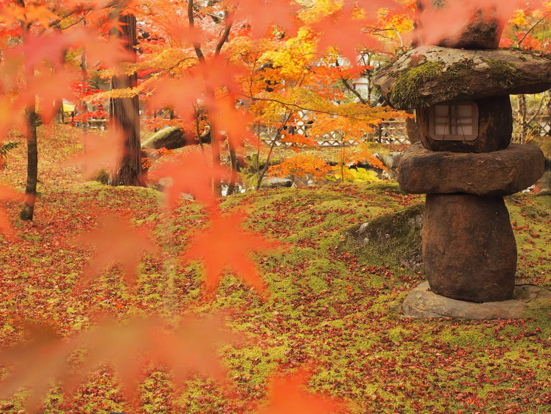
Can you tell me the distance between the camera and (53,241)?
22.4ft

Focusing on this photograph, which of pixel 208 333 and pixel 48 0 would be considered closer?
pixel 208 333

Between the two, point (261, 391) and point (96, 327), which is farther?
point (261, 391)

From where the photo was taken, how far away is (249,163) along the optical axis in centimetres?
1156

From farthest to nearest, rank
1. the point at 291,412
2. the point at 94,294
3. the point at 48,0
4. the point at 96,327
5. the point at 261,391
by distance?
1. the point at 94,294
2. the point at 261,391
3. the point at 48,0
4. the point at 291,412
5. the point at 96,327

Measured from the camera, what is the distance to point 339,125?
878cm

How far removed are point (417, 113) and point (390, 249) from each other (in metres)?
2.18

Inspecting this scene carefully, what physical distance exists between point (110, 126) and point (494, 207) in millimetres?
4360

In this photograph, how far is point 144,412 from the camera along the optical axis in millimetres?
3530

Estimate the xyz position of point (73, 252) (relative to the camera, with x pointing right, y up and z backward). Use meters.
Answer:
(-1.97, -0.44, -5.28)

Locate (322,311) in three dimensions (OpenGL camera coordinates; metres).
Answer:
(0.49, -1.10, -5.78)

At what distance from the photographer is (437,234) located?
548cm

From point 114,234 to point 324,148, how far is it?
20408mm

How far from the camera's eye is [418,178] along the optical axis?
5371 mm

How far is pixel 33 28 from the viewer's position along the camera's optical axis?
11.3 feet

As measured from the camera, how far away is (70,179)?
9516mm

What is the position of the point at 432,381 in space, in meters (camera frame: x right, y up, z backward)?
(1.19, -1.33, -4.22)

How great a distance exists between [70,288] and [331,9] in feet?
11.9

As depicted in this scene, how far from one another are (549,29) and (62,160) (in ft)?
57.0

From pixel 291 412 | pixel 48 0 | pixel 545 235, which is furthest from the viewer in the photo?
pixel 545 235

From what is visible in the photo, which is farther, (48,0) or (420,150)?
(420,150)

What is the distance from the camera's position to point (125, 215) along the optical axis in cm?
136

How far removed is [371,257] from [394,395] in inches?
124
